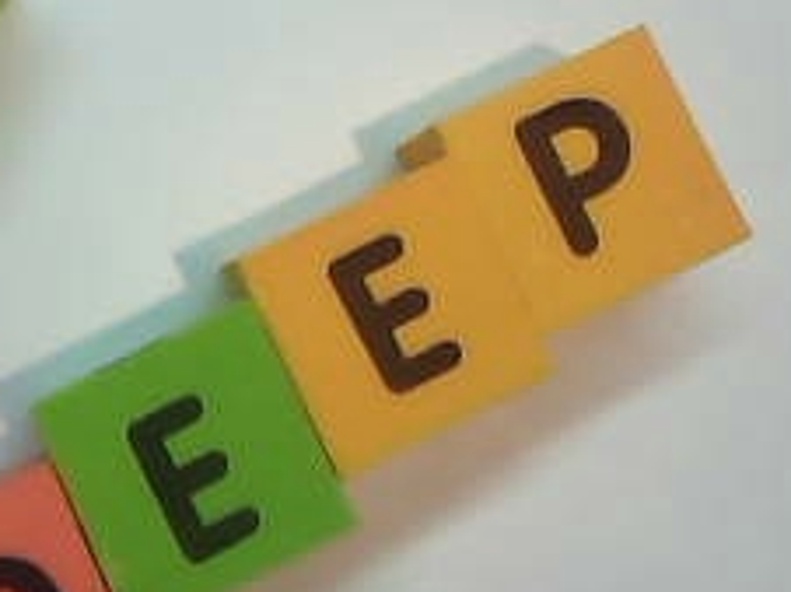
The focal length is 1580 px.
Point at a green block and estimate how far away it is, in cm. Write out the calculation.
Position in the image: (187, 453)
Opposite edges: (137, 356), (248, 578)
Apparent size = sqrt((248 - 137)^2 + (578 - 356)^2) = 248 px
Real size: about 4.9 cm
Depth = focal length * real size / apparent size = 1580 * 4.9 / 248 = 31.2 cm
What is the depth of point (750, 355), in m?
0.377
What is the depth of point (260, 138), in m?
0.379
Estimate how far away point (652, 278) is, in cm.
32.9
